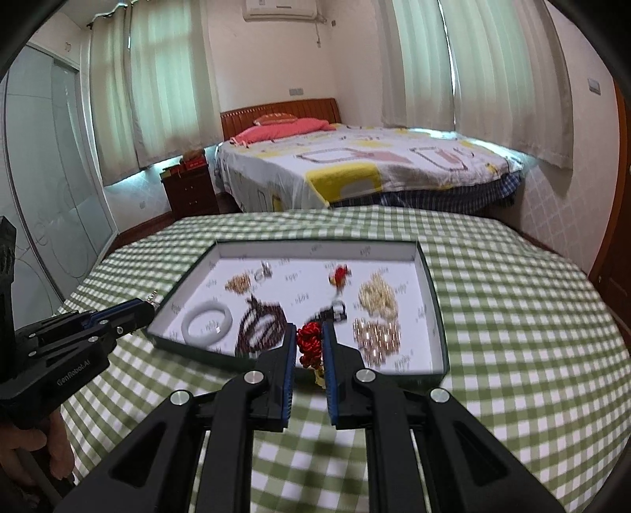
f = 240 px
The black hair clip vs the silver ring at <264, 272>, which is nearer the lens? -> It's the black hair clip.
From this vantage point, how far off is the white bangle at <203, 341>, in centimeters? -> About 25.5 cm.
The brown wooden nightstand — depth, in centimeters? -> It's roughly 195.0 cm from the lens.
